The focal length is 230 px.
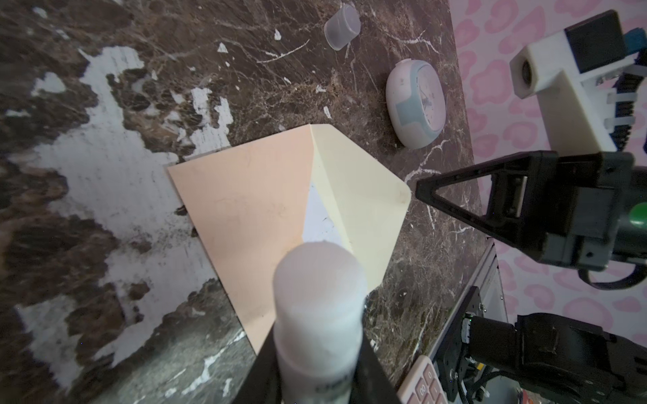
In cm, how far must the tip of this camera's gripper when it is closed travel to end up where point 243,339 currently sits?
7.0

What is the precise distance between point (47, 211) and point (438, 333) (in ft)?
1.333

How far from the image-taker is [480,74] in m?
0.535

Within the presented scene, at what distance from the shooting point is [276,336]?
2.71 inches

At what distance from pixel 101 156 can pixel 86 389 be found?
9.5 centimetres

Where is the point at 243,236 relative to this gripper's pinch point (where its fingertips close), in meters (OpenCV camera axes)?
(-0.045, -0.030, 0.051)

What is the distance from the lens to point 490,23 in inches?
19.84

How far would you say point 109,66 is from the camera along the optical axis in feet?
0.359

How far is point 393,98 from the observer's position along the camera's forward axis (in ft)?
0.858

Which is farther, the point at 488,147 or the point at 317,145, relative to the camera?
the point at 488,147

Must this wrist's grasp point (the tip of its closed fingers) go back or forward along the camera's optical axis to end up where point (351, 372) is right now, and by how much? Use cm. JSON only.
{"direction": "back", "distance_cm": 2.9}

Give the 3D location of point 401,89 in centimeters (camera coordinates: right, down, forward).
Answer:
(9.7, -11.9, 25.6)

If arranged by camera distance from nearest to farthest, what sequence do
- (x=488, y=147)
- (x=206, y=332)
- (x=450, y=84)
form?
(x=206, y=332), (x=450, y=84), (x=488, y=147)

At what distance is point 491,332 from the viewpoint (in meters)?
0.333

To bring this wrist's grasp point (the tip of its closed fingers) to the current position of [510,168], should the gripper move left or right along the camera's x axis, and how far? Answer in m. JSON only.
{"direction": "right", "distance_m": 0.143}

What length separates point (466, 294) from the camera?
0.414 m

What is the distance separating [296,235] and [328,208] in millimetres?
39

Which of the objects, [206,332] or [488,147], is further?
[488,147]

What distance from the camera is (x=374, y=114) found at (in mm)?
260

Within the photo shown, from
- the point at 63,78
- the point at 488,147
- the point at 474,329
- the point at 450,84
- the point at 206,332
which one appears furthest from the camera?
the point at 488,147

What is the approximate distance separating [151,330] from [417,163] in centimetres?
33.0

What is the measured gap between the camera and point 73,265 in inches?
3.79

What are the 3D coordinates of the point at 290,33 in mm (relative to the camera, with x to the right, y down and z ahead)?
(-20, -130, 187)

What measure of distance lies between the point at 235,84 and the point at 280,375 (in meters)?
0.154

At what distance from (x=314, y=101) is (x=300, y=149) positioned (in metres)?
0.049

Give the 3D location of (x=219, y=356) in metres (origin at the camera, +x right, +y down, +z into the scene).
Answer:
(-0.055, 0.084, 0.131)

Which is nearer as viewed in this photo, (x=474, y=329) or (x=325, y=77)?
(x=325, y=77)
